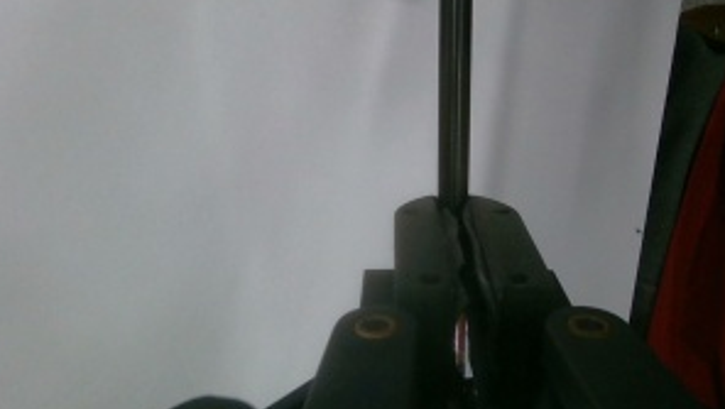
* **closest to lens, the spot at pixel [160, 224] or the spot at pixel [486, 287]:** the spot at pixel [486, 287]
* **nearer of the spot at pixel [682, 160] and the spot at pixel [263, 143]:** the spot at pixel [263, 143]
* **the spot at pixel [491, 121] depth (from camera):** 222 mm
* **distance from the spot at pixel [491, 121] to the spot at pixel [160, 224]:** 139 mm
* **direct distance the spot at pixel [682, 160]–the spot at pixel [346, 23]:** 198 mm
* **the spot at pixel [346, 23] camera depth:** 233 mm
